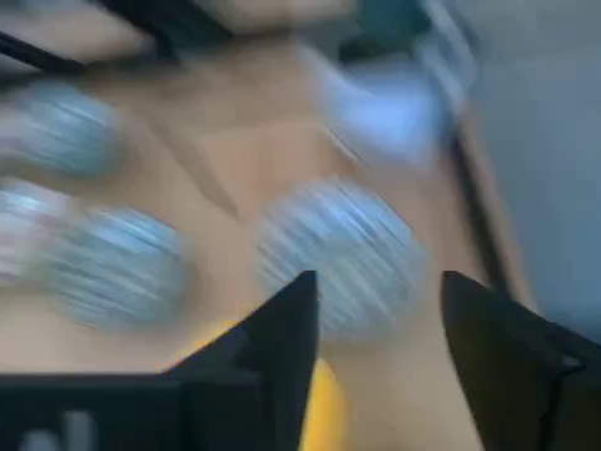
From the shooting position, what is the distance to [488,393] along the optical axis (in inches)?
3.07

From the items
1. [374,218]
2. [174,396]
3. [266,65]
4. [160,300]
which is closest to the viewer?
[174,396]

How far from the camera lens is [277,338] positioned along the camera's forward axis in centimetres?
7.5

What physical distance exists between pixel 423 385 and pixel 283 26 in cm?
48.5

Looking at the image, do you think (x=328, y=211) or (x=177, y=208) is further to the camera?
(x=177, y=208)

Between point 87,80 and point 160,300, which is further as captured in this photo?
point 87,80

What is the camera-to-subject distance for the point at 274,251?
1.100ft

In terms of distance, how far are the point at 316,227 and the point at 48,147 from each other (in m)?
0.340

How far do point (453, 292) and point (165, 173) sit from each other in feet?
1.447

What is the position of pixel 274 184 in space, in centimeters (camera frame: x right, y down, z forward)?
(-2.7, -4.4, 45.0)

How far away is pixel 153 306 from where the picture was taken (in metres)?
0.393

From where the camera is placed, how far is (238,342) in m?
0.067

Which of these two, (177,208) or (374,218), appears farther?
(177,208)

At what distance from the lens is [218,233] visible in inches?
17.14

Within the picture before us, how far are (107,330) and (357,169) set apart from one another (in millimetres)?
292

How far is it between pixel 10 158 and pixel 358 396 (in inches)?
18.55

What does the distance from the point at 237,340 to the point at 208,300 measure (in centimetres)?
34.9

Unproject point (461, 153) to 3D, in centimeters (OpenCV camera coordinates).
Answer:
(16.9, -7.6, 42.2)

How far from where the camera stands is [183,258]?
42.4 centimetres

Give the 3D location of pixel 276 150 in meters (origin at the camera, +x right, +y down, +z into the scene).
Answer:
(-0.027, -0.085, 0.474)

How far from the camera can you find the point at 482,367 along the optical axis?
0.080 m

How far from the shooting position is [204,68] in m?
0.558

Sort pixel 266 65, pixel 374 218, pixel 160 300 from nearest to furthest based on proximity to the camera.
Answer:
pixel 374 218
pixel 160 300
pixel 266 65
